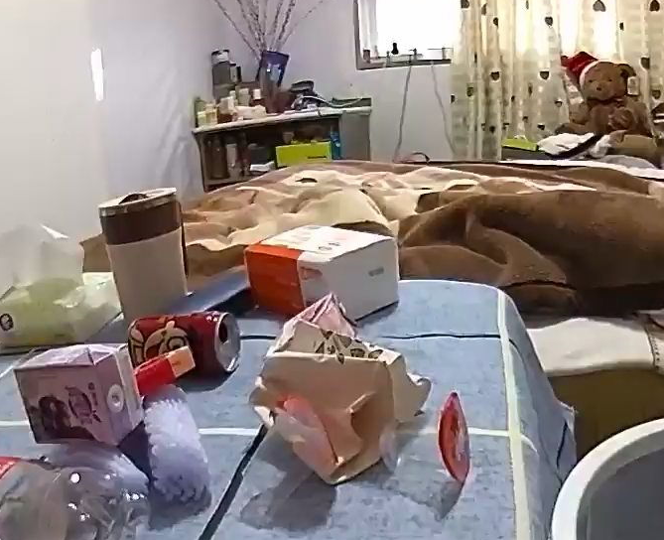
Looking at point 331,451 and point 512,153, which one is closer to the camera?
point 331,451

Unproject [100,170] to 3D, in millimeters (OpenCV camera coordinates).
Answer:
(-841, -392, 2111)

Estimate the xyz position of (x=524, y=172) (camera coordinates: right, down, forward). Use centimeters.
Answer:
(56.7, -31.2, 178.4)

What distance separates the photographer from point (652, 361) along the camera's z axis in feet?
2.159

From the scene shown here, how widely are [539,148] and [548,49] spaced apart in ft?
1.693

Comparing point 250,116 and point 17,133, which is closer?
point 17,133

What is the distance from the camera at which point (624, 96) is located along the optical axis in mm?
2422

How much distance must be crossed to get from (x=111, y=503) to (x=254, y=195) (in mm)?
1317

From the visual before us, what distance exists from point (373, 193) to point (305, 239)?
0.763m

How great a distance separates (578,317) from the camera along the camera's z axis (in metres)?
0.778

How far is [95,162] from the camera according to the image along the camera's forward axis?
2078 millimetres

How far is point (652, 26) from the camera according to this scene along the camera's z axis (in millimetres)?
2315

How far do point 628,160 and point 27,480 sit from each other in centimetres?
247.4

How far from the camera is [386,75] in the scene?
285.6 centimetres

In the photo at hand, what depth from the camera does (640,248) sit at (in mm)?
727

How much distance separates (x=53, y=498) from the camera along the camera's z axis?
267 millimetres

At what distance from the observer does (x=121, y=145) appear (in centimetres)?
222.0

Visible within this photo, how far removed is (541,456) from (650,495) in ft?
0.237

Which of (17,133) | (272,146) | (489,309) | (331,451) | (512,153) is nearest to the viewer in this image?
(331,451)

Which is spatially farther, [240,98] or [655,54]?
[240,98]

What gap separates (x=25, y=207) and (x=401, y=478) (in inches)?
70.15

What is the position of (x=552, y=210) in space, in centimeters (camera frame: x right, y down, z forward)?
(30.6, -9.2, 82.9)

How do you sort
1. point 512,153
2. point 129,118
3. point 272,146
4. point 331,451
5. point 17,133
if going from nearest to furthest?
1. point 331,451
2. point 17,133
3. point 129,118
4. point 512,153
5. point 272,146
